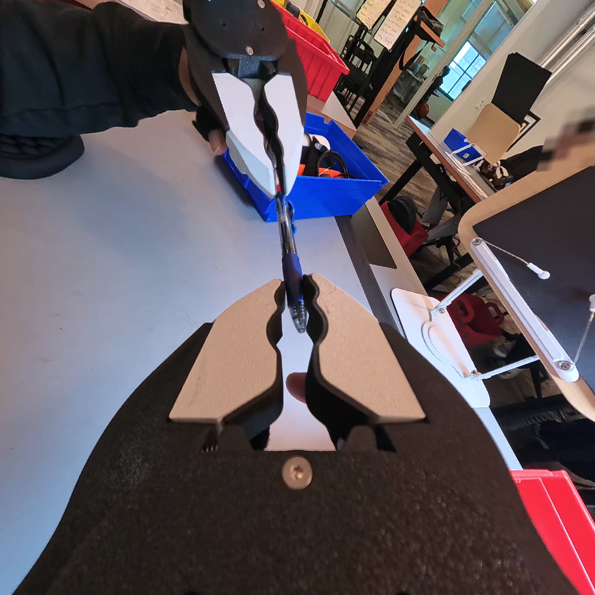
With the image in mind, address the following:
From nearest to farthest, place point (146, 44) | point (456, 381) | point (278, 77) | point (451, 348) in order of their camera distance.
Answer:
point (278, 77) → point (146, 44) → point (456, 381) → point (451, 348)

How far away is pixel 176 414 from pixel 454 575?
0.062 metres

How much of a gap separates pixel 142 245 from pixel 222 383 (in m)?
0.292

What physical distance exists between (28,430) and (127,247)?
0.617 feet

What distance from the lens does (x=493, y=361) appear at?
1.891 meters

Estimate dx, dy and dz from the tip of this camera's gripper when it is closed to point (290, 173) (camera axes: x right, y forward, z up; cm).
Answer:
(-0.5, 5.9, 9.2)

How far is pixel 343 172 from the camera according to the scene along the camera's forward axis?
1.800 feet

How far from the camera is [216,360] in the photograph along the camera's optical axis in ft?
0.260

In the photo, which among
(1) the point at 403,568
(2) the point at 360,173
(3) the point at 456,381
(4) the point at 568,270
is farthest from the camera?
(2) the point at 360,173

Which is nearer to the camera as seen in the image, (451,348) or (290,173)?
(290,173)

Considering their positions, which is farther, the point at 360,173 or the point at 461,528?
the point at 360,173

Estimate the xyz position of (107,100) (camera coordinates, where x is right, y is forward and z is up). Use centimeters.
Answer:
(-19.8, 26.1, 20.5)

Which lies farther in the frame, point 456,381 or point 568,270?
point 456,381

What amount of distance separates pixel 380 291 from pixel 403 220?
63.64 inches

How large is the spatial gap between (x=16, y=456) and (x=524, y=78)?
2.287 meters

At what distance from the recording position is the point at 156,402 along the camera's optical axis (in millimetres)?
67

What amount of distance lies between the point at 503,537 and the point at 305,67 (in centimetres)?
98.4

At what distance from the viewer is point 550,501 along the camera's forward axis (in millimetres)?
272

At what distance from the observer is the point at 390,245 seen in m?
0.602

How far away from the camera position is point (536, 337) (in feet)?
0.986

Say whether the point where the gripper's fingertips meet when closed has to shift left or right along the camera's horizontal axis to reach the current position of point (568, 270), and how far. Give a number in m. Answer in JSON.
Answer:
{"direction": "right", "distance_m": 0.339}

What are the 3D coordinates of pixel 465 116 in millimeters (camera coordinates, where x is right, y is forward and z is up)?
(2810, 4173, 3023)

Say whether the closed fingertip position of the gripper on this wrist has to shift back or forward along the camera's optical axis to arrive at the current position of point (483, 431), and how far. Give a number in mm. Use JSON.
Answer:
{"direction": "back", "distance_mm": 84}

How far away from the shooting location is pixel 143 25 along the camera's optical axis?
0.753ft

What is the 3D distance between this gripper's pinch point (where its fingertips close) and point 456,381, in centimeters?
42.6

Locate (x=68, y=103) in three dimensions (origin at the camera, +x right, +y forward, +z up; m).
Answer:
(-0.228, 0.249, 0.193)

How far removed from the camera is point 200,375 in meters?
0.074
